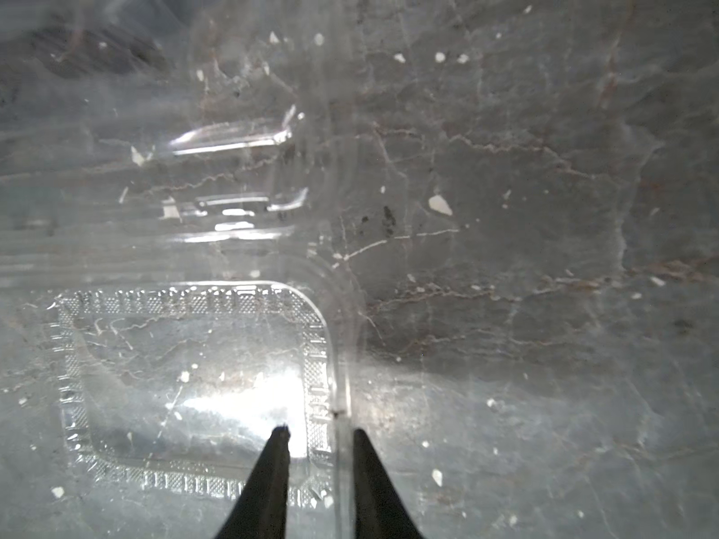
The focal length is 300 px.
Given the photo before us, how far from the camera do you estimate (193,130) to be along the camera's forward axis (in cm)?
11.6

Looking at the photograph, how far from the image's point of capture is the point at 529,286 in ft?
0.391

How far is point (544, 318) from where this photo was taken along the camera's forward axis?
12.1 centimetres

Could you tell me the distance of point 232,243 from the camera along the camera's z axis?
12.2 centimetres

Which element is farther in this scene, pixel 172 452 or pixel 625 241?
pixel 172 452

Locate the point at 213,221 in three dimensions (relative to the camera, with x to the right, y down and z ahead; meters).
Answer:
(-0.062, -0.019, 0.121)

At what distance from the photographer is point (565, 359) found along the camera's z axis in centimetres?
12.2

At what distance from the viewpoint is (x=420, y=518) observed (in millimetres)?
63

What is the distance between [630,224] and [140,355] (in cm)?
20.2

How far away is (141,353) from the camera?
0.132m

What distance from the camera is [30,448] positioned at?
0.145 metres

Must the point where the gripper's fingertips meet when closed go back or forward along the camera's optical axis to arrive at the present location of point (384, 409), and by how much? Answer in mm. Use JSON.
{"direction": "forward", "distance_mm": 35}

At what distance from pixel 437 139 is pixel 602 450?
125 millimetres

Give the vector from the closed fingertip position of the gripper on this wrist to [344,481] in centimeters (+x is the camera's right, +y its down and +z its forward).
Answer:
(0.4, 3.8, 4.2)

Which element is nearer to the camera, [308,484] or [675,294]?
[675,294]

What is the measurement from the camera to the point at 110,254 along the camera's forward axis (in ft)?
0.412

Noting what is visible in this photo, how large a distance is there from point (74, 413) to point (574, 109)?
250 mm

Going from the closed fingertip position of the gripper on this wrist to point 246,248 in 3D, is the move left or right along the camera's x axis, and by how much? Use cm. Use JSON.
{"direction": "left", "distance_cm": 3.6}

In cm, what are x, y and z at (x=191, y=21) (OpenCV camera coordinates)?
(-6.5, -9.0, 11.0)

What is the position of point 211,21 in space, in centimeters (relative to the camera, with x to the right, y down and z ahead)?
(-5.7, -8.8, 10.9)

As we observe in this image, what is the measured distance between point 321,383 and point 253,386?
0.103 feet

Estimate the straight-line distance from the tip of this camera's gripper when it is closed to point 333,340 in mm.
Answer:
39

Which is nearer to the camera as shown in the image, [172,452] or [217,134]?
[217,134]

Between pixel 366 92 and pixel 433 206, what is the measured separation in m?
0.046

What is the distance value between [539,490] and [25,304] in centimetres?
24.8
